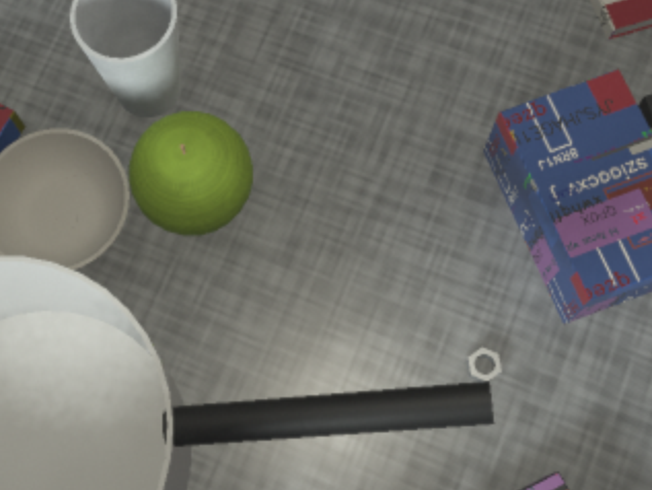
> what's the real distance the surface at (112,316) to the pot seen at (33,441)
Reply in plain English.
The direct distance between the surface at (112,316) and the pot seen at (33,441) works out to 4.0 inches.
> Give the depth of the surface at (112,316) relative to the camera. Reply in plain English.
The z-distance from the camera to the surface at (112,316) is 24.8 inches.
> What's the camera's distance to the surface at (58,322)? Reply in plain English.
Judging by eye, the surface at (58,322) is 26.5 inches from the camera.
